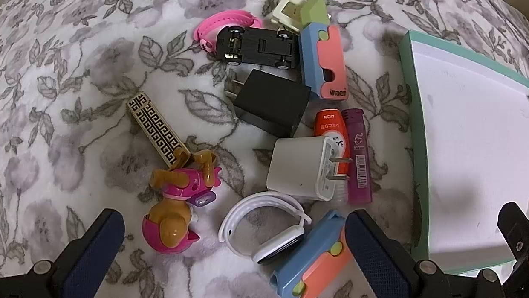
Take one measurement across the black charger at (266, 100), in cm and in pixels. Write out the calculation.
Real size ≈ 5.6 cm
Edges: (237, 87), (302, 116)
Apparent size = sqrt((302 - 237)^2 + (116 - 87)^2) = 71 px
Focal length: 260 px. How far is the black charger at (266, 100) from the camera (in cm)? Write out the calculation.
Depth = focal length * real size / apparent size = 260 * 5.6 / 71 = 20.5 cm
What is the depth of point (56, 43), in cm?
29.1
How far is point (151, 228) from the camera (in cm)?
16.3
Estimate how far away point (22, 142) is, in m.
0.237
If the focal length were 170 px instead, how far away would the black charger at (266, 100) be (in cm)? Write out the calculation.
Depth = focal length * real size / apparent size = 170 * 5.6 / 71 = 13.4 cm
